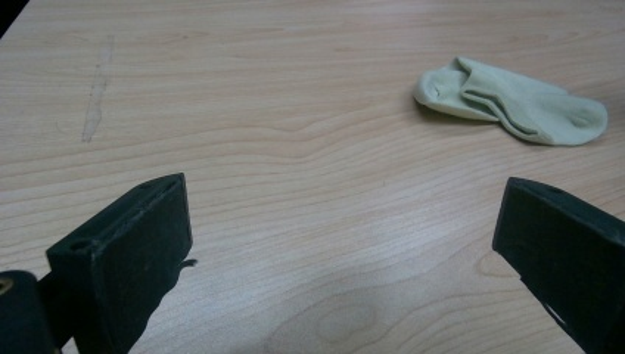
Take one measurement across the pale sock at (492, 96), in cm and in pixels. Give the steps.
Actual span ≈ 12.7 cm
Endpoints: (424, 74), (602, 133)
Apparent span = √((602 − 424)² + (133 − 74)²) = 188 px
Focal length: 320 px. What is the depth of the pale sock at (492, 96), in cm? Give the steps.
Distance = focal length × actual span ÷ apparent span = 320 × 12.7 ÷ 188 = 21.6 cm
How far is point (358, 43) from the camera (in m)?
0.312
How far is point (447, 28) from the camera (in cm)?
35.8
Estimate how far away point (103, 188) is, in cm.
16.3
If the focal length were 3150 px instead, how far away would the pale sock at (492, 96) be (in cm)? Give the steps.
Distance = focal length × actual span ÷ apparent span = 3150 × 12.7 ÷ 188 = 212.8 cm
